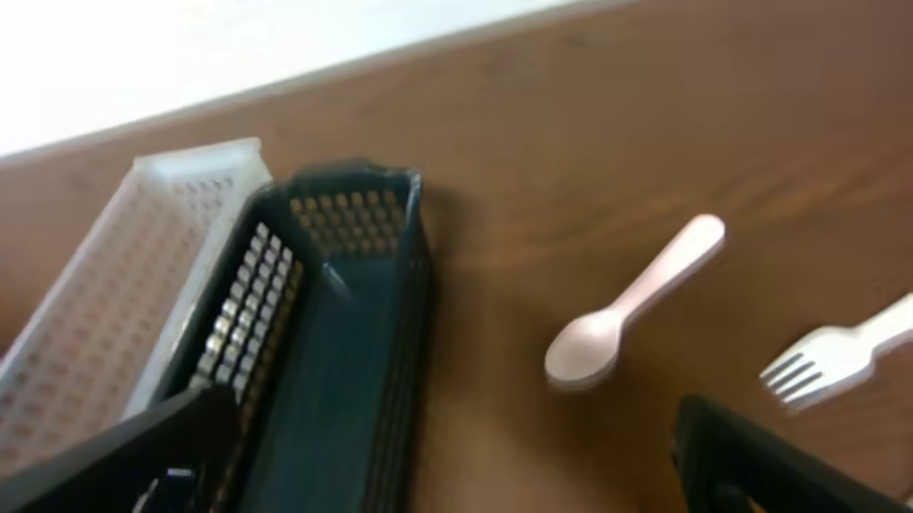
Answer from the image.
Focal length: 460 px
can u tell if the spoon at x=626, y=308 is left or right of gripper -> right
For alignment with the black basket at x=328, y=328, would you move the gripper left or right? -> left
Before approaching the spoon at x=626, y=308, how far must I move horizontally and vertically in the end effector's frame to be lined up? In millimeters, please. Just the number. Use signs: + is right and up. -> [108, -80]
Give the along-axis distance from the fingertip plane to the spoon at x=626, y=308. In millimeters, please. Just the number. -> 179
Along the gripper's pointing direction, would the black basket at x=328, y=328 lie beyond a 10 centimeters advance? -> yes
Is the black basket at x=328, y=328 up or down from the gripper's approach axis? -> down
